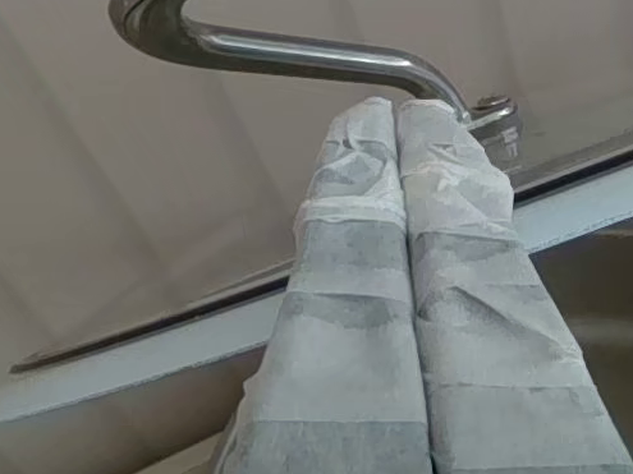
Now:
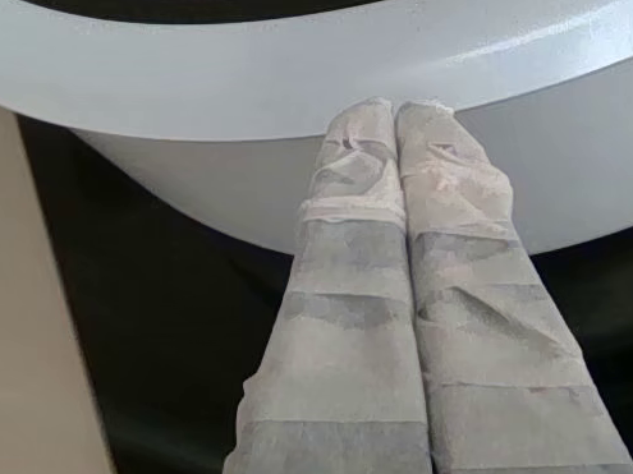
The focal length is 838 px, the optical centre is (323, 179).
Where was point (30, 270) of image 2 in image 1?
out of view
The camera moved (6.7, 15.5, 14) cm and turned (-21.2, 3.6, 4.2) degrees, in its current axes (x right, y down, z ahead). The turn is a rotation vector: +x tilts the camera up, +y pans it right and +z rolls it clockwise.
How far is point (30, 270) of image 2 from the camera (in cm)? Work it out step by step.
Match in image 1: out of view, so can't triangulate
Depth by eye ≈ 30.4 cm
